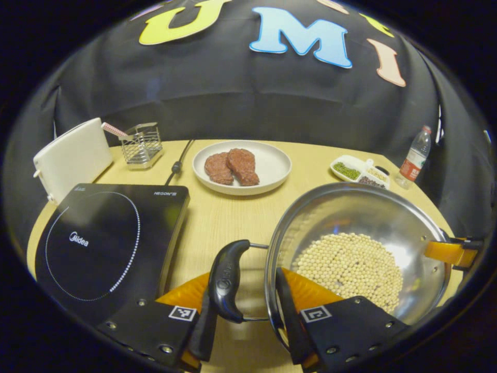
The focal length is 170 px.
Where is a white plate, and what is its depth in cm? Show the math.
Location: (273, 162)
Edge pixels: (193, 167), (291, 167)
Size in the image = 291 - 193 = 98 px
True size ≈ 21.5 cm
Depth = focal length · true size / size in the image = 170 · 21.5 / 98 = 37.3 cm
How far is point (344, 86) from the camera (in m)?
0.407
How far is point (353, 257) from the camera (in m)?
0.176
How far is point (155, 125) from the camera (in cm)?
37.2
